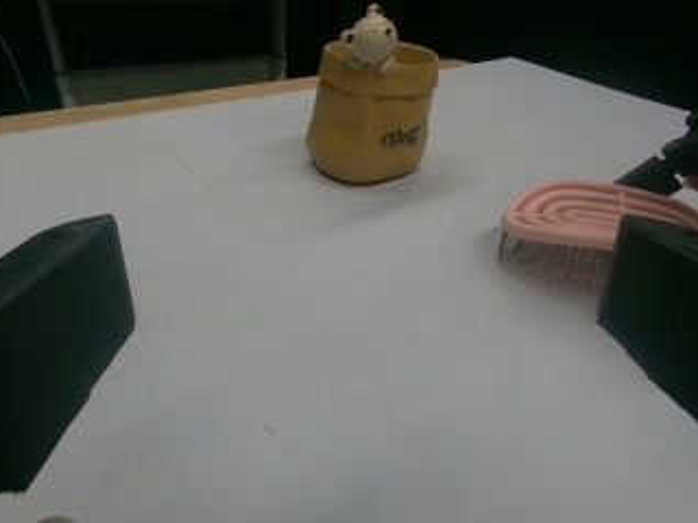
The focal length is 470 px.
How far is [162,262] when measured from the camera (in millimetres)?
233

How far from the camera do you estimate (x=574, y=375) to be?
19.6 cm

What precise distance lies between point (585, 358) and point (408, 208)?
13.7 centimetres

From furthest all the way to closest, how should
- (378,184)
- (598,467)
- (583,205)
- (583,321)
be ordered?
(378,184), (583,205), (583,321), (598,467)

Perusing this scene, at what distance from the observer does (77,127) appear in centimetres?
36.1

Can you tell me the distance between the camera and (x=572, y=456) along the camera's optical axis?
0.165m

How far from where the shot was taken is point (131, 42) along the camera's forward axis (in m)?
1.513

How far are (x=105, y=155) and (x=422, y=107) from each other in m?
0.218

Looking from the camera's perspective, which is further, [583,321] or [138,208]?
[138,208]

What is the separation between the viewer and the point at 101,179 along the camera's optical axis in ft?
0.971

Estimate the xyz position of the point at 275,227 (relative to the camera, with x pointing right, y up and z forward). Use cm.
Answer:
(-4.2, 1.9, 26.9)

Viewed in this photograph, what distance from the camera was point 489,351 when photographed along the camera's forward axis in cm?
20.3

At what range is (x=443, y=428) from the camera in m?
0.170

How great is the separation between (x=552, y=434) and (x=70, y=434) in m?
0.167

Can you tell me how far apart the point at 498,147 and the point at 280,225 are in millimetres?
221

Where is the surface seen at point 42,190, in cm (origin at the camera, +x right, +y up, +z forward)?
(-18.4, 4.3, 27.8)

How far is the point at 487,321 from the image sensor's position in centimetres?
21.9

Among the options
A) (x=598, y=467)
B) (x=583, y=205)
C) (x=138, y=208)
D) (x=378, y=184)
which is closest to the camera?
(x=598, y=467)

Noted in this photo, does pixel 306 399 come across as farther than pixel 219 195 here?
No

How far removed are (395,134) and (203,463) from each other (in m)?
0.225

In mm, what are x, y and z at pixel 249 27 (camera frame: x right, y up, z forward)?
(-360, 851, 1698)

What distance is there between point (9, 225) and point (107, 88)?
5.017 feet
